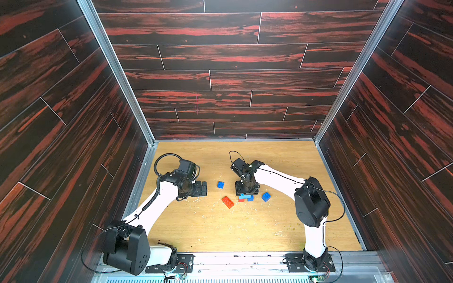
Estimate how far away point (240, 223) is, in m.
0.867
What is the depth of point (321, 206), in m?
0.526
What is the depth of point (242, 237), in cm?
82.8
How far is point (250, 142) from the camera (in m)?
1.222
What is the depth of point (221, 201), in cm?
93.9
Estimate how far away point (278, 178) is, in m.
0.581
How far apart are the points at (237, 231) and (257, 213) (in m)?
0.148
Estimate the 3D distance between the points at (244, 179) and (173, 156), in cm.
33.6
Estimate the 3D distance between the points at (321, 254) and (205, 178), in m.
0.659
